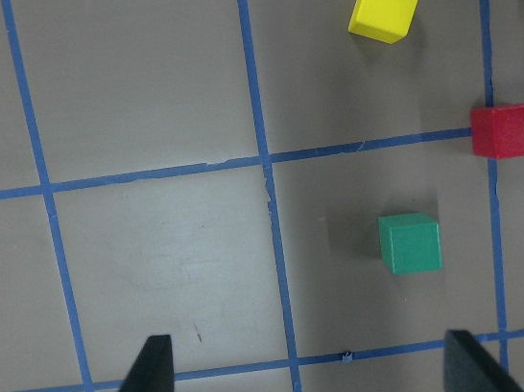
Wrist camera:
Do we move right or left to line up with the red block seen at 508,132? Right.
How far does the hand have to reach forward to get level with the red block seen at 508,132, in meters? Roughly 0.271 meters.
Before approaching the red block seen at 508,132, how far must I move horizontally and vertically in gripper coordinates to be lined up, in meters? Right by 0.214 meters, up by 0.077 meters.
